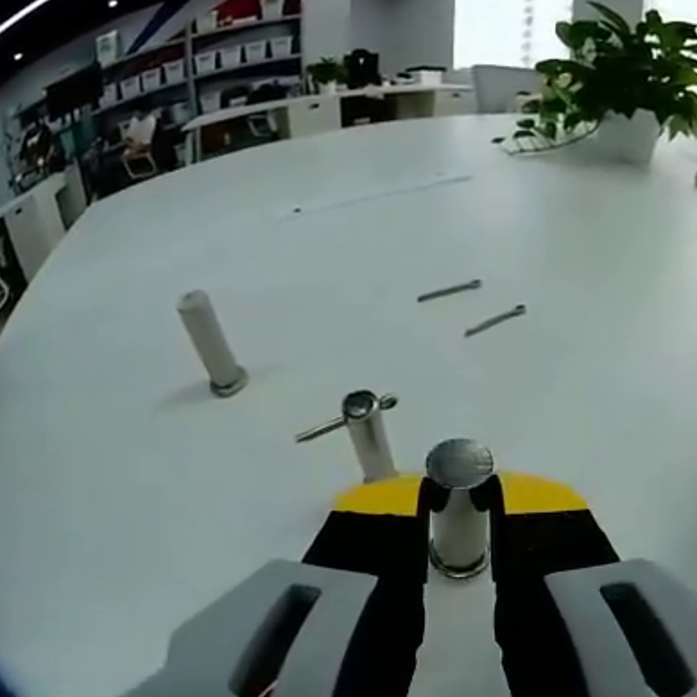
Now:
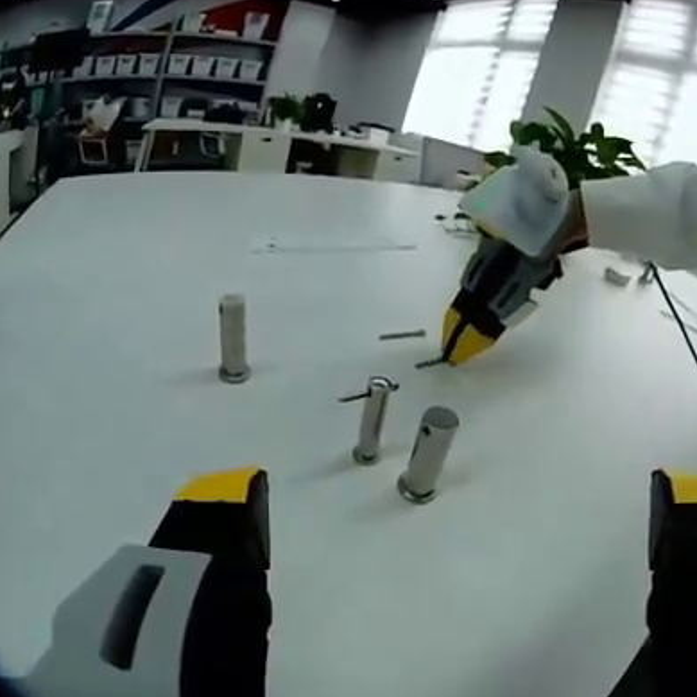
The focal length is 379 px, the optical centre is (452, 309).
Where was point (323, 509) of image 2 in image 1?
hidden
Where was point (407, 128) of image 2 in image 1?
[459, 63]
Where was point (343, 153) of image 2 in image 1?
[397, 99]
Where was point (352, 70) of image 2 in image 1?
[385, 21]
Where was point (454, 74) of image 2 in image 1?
[491, 2]
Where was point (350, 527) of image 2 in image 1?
hidden
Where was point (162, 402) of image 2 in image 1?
[151, 431]
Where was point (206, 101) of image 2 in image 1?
[246, 86]
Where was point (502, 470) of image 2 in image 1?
[583, 485]
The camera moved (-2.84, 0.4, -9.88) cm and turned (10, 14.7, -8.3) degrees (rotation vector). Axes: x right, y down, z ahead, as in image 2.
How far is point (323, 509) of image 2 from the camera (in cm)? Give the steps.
Match in image 1: hidden, so can't triangulate
Estimated depth ≈ 18.5 cm
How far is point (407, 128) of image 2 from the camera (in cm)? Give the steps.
Match in image 1: (459, 63)
Lens distortion: too large to triangulate
Estimated depth ≈ 410.6 cm
